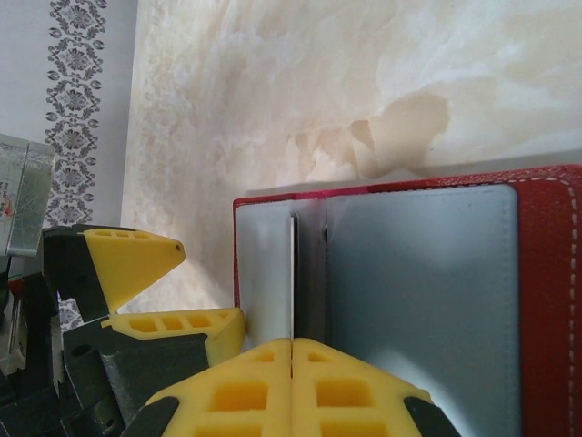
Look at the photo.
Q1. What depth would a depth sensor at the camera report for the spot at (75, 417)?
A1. ~12.3 centimeters

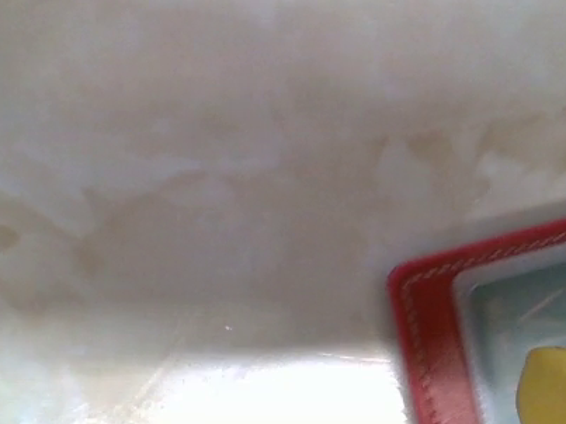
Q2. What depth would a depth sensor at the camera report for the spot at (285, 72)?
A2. ~11.5 centimeters

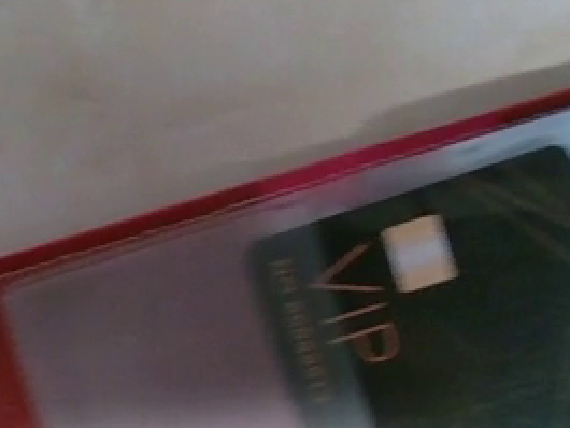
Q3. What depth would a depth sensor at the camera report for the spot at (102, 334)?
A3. ~14.3 centimeters

